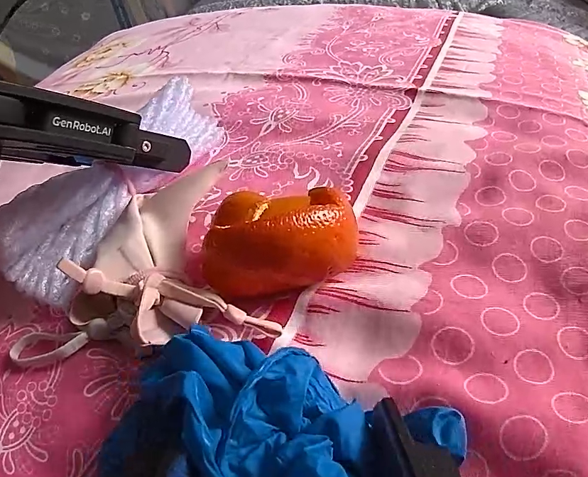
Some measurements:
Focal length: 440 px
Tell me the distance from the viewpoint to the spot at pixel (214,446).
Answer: 9.4 cm.
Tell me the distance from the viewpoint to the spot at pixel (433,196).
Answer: 19.9 cm.
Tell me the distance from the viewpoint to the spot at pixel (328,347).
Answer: 14.6 cm.
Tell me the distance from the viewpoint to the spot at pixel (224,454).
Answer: 9.3 cm.
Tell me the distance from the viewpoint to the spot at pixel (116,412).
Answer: 13.4 cm.
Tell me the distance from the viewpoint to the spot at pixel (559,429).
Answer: 10.2 cm.
